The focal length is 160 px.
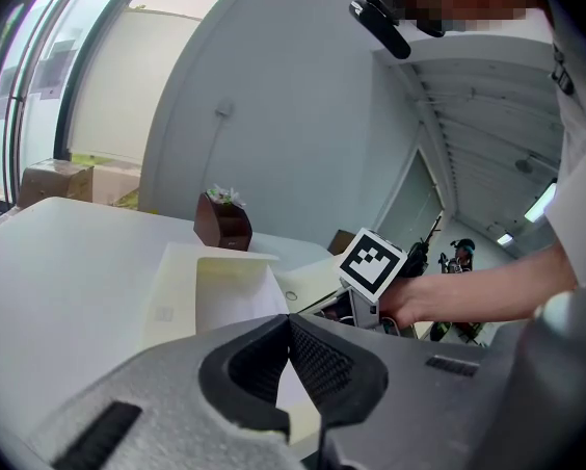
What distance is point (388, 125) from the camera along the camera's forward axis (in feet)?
4.111

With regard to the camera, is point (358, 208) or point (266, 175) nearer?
point (266, 175)

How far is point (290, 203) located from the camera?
4.000ft

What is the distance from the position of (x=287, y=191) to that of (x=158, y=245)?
3.178 ft

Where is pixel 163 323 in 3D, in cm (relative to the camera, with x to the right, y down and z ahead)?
(-14.5, 10.0, 13.0)

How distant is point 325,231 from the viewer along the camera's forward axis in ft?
5.055

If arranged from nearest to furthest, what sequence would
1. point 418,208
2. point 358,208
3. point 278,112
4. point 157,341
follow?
point 157,341 < point 278,112 < point 358,208 < point 418,208

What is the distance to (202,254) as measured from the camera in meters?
0.254

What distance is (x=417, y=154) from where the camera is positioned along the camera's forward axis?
181.8cm

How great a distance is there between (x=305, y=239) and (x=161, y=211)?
118.5cm

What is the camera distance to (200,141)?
0.756 metres

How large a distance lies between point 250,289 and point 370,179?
5.290ft

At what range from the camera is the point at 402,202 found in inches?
84.07

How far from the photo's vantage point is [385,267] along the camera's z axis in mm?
156

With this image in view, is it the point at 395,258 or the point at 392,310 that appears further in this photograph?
the point at 392,310

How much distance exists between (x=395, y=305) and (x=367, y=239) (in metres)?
0.099

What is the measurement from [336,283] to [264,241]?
11.44 inches

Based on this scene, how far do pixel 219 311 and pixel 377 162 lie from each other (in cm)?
176.8

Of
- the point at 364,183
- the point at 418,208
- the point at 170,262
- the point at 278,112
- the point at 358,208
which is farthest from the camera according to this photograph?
the point at 418,208

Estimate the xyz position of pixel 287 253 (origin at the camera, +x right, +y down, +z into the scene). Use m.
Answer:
(-0.021, 0.066, 0.563)

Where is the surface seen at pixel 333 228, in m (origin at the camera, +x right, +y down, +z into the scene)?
(0.406, -0.069, 1.567)

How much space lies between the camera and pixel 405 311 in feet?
0.566

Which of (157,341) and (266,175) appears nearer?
(157,341)
